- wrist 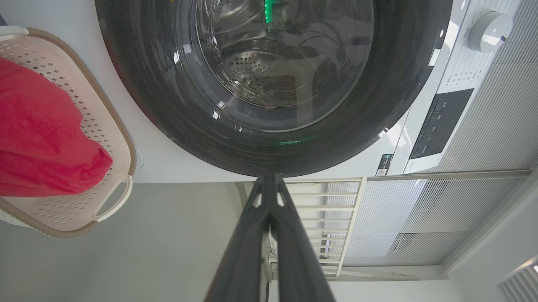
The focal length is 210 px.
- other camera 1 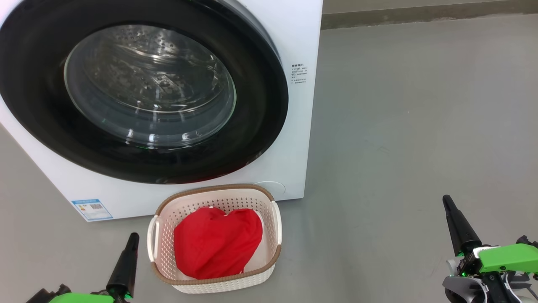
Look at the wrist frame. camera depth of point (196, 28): 32 cm.
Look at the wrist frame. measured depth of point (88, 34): 32 cm.
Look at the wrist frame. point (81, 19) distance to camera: 31 cm.
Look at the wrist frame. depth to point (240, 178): 46 cm.
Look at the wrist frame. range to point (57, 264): 40 cm.
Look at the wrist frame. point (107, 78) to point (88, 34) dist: 7 cm.
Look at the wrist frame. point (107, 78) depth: 36 cm.
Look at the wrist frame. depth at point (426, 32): 26 cm.
